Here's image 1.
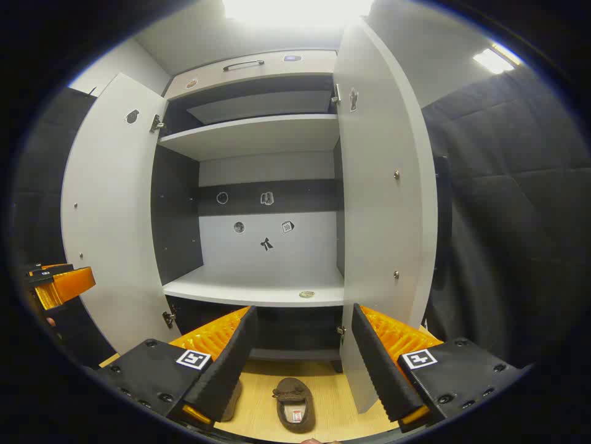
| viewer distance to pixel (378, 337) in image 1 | 8.7 centimeters |
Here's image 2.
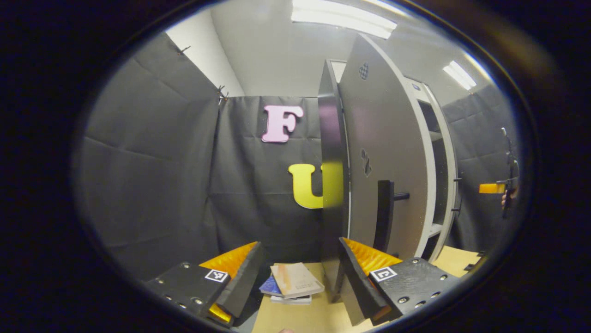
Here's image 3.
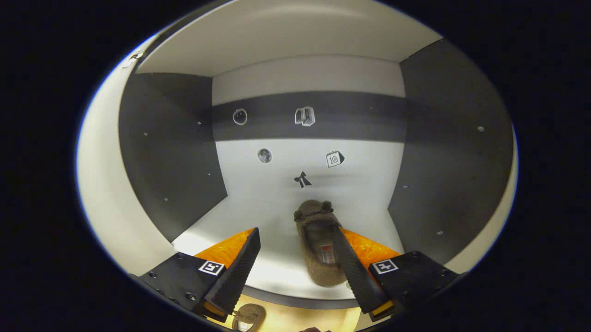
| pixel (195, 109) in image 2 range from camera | 73.7 centimeters |
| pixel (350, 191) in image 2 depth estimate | 39.3 centimeters |
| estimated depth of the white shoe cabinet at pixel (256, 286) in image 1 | 46.4 centimeters |
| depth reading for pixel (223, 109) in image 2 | 102.2 centimeters |
